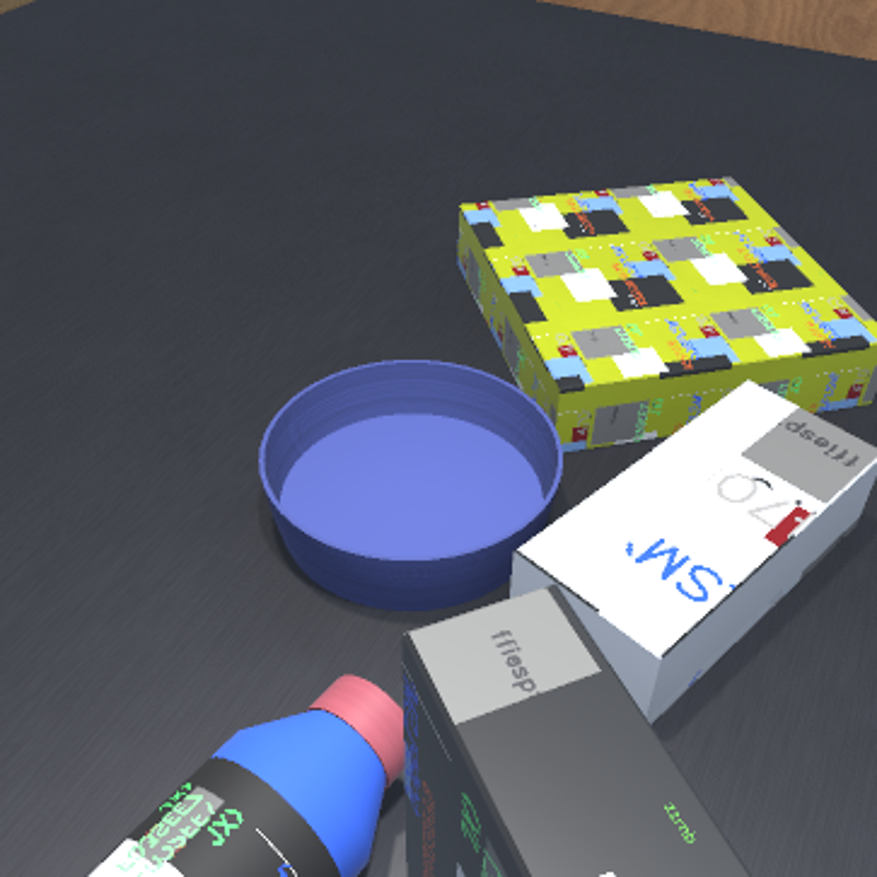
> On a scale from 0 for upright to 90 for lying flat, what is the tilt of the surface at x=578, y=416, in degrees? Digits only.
0
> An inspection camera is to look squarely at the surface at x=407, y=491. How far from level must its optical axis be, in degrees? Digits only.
90
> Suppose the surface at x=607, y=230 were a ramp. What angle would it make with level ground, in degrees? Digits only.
0
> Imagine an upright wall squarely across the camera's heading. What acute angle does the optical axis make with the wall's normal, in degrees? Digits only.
41
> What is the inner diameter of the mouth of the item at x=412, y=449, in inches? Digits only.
4.0
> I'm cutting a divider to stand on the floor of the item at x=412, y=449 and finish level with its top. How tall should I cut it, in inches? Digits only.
0.9
